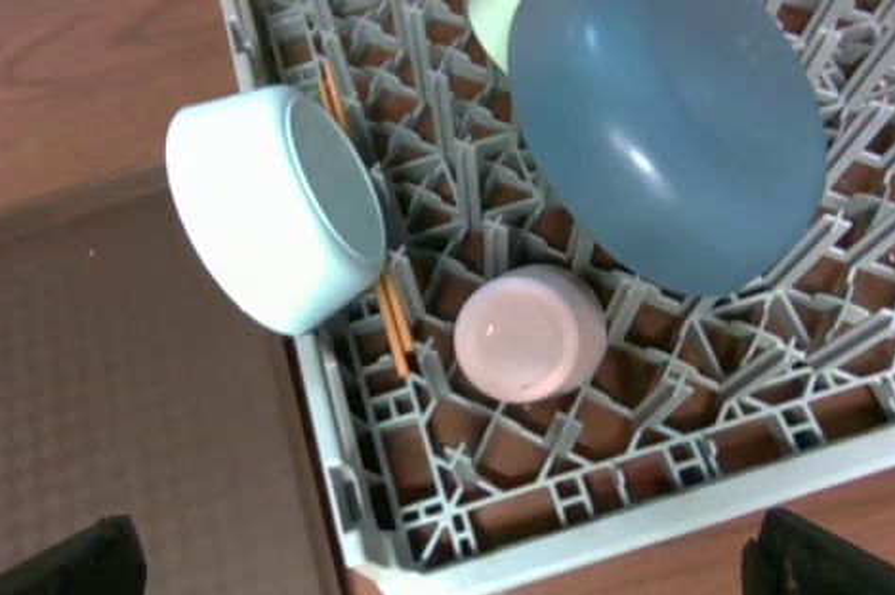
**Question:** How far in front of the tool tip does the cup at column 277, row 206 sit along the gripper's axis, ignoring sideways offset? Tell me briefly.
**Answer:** Approx. 17.8 centimetres.

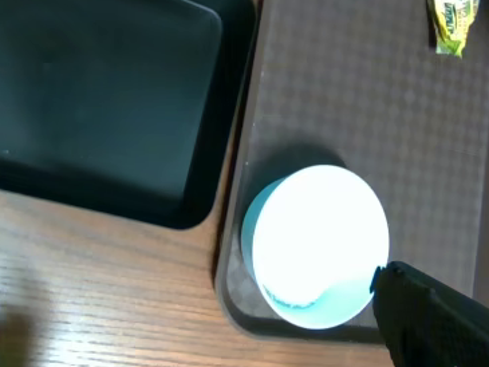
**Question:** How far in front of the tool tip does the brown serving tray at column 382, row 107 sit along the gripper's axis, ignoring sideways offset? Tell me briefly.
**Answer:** Approx. 30.4 centimetres.

